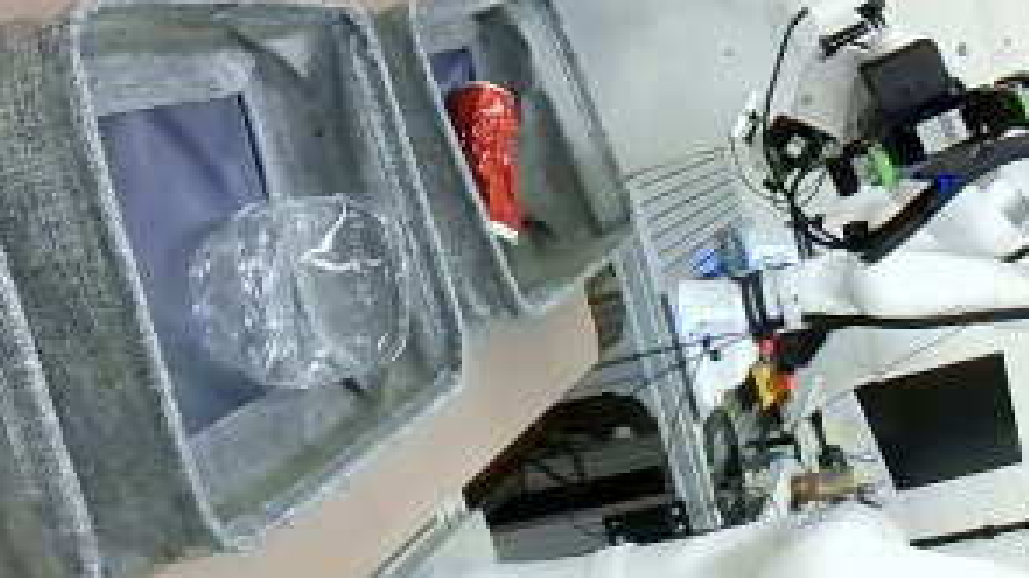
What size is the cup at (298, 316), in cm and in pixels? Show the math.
Actual size ≈ 10.3 cm
Edge pixels: (289, 197), (305, 389)
Size in pixels = √((305 - 289)² + (389 - 197)²) = 193 px
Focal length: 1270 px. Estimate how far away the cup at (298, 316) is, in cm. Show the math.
Depth = focal length × actual size / size in pixels = 1270 × 10.3 / 193 = 67.8 cm
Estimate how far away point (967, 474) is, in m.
3.04
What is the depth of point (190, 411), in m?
0.59
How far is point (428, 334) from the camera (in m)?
0.71
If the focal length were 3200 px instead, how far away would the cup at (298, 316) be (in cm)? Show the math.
Depth = focal length × actual size / size in pixels = 3200 × 10.3 / 193 = 170.8 cm
